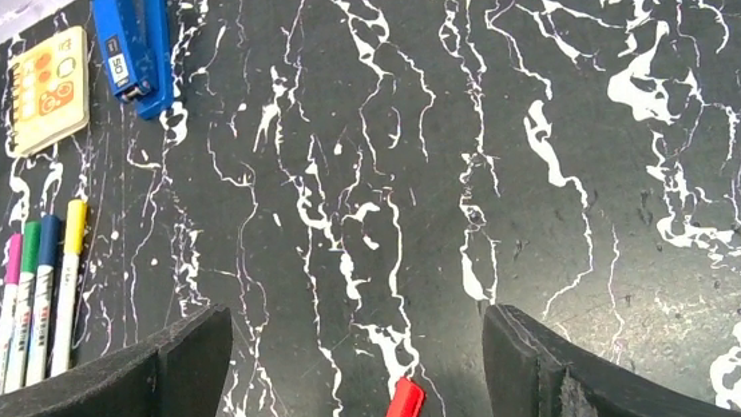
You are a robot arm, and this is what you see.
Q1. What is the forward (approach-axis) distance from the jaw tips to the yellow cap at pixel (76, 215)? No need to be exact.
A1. I'd say 199 mm.

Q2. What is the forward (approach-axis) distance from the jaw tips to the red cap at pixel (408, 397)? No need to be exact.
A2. I'd say 32 mm.

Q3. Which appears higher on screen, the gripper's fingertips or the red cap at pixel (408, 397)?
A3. The gripper's fingertips are higher in the camera image.

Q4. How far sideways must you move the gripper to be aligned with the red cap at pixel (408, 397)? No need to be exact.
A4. Looks like 21 mm right.

